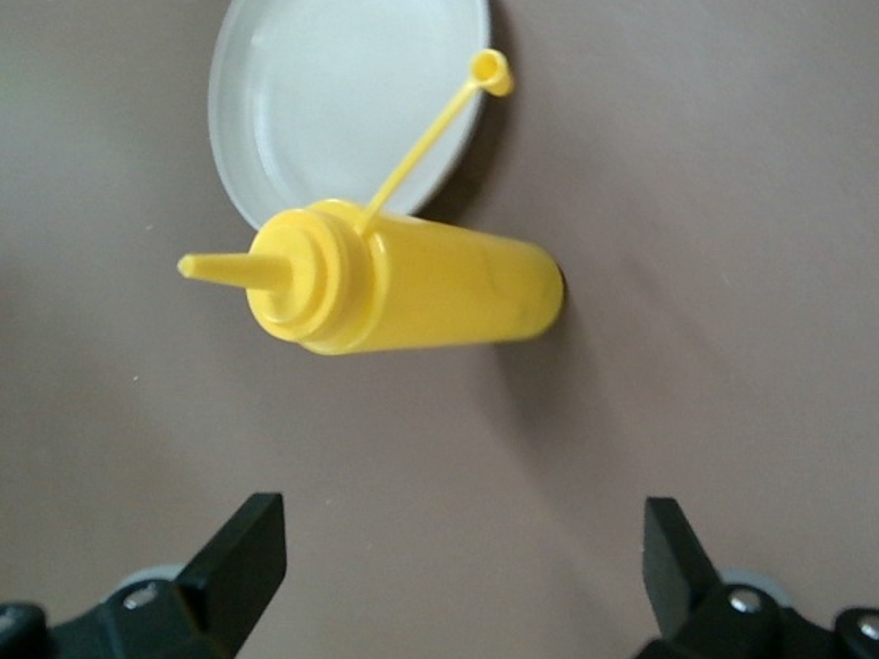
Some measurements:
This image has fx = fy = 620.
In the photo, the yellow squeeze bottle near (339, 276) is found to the left of the gripper.
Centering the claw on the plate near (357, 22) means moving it 7.5 cm left and 18.9 cm up.
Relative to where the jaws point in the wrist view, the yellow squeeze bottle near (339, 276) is 6.2 cm up.
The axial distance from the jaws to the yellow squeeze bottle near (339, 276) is 1.0 cm.
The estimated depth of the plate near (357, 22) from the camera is 35.0 cm.
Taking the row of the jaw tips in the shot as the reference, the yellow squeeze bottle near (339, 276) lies above it.
